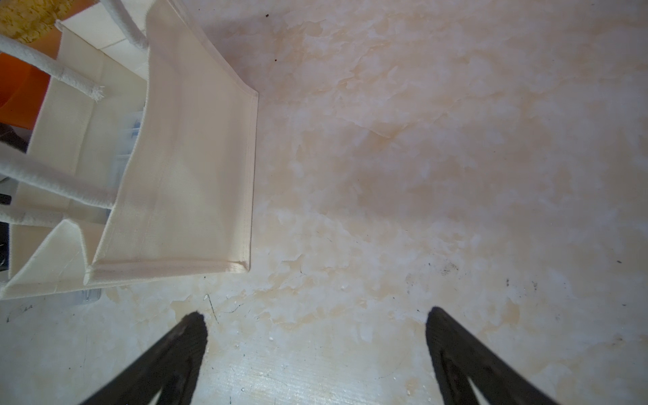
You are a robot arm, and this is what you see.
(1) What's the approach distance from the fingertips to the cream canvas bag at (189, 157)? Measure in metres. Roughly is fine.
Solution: 0.14 metres
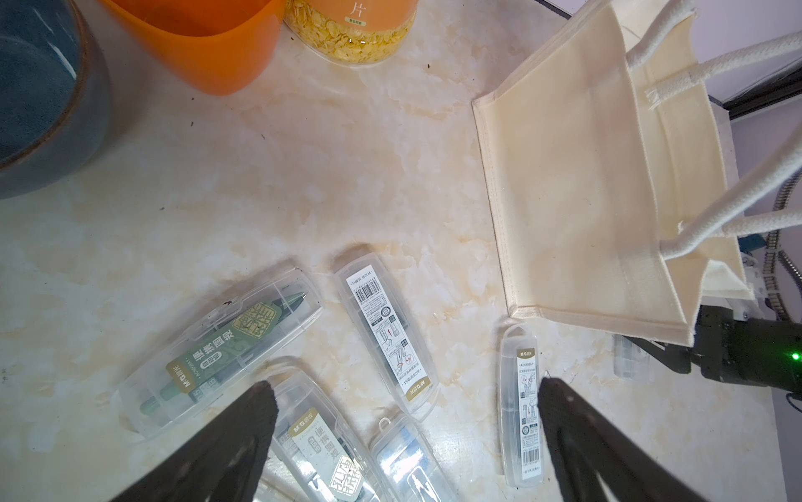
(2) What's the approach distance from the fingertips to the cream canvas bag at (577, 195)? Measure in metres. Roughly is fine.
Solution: 0.16 metres
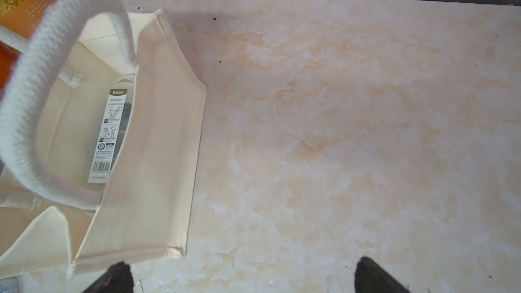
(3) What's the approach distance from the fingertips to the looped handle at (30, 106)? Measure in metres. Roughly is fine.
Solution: 0.02 metres
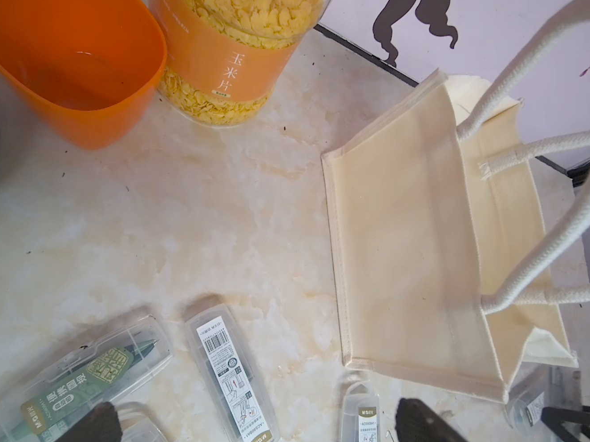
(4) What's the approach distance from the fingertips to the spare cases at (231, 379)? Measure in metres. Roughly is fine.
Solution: 0.12 metres
